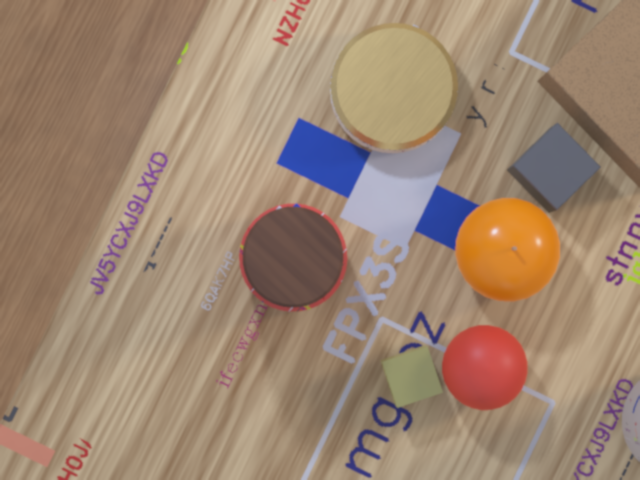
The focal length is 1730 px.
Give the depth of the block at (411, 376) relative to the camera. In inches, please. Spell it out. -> Forty-five inches.
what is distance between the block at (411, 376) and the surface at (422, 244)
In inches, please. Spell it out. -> Four inches.
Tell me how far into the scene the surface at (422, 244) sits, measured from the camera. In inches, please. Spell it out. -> Forty-seven inches.
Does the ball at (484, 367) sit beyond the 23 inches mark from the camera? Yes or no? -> Yes.
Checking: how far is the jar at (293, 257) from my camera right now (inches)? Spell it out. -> Forty-two inches.
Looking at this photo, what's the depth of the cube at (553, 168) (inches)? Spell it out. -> Forty-five inches.
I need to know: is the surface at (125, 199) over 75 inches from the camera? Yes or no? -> No.
